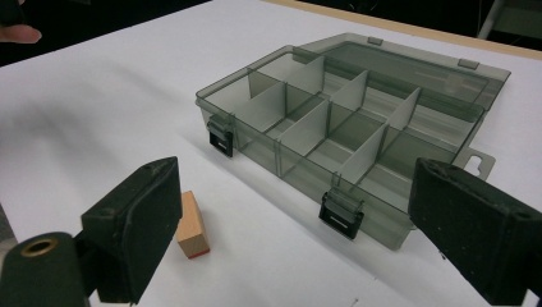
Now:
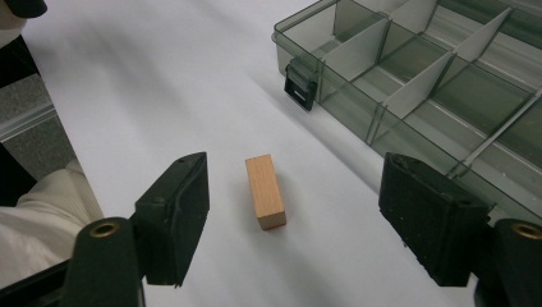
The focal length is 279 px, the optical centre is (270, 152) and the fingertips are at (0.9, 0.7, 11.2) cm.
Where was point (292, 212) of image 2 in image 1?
[214, 240]
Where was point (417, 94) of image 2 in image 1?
[312, 133]
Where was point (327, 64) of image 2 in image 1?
[237, 117]
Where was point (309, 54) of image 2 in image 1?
[223, 111]
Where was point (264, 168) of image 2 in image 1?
[186, 202]
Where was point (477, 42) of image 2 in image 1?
[354, 94]
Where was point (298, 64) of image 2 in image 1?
[216, 120]
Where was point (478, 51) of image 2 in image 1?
[359, 101]
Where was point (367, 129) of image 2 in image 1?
[274, 164]
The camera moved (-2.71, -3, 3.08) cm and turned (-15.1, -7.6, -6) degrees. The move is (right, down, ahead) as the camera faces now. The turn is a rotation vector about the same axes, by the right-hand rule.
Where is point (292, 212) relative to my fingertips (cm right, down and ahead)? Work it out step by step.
Match in image 1: (214, 240)
Lens distortion: small
With the camera's turn undone = (214, 240) rotated by (15.1, 7.6, 6) degrees = (249, 159)
Shift in y = 159 - 212 = -53 px
Pixels from centre = 159 - 152 = 7 px
Depth = (focal length · move down - pixels from centre · move ahead) / shift = (279 · (-3) - 7 · 3.08) / (-53) = (-837 - 21.56) / (-53) = -858.56 / (-53) = 16.2 cm
Right of the camera = (x - centre x) · depth / focal length = (292 - 270) · 16.2 / 279 = 1.3 cm
Down from the camera = (y - centre y) · depth / focal length = (212 - 152) · 16.2 / 279 = 3.5 cm
From the fingertips = (right, down, depth) - fingertips = (1.3, 3.5, 16.2) - (0.9, 0.7, 11.2) = (0.4, 2.8, 5.0) cm
Is that point where the fingertips would close? no
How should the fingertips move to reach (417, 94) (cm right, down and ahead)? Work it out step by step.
Match in image 1: (312, 133)
Lens distortion: small
With the camera's turn undone = (312, 133) rotated by (15.1, 7.6, 6) degrees = (360, 61)
Shift in x = 360 - 417 = -57 px
Pixels from centre = 360 - 270 = 90 px
Depth = (focal length · move right - pixels from centre · move ahead) / shift = (279 · (-2.71) - 90 · 3.08) / (-57) = (-756.09 - 277.2) / (-57) = -1033.29 / (-57) = 18.1 cm
Right of the camera ≈ 9.6 cm
Down from the camera ≈ -3.9 cm
From the fingertips = (right, down, depth) - fingertips = (9.6, -3.9, 18.1) - (0.9, 0.7, 11.2) = (8.7, -4.6, 6.9) cm
Is that point where the fingertips would close? no
